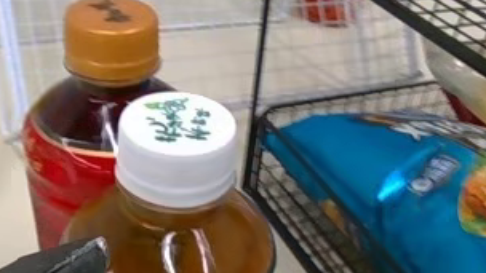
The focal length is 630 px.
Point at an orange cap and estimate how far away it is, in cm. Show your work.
Pixel: (112, 32)
Endpoints: (64, 39), (157, 39)
Span in the image = 157 - 64 = 93 px
Real span ~ 2.8 cm
Distance from the camera = focal length * real span / span in the image = 630 * 2.8 / 93 = 19.0 cm
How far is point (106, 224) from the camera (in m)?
0.168
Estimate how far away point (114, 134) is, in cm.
20.2
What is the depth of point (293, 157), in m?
0.334
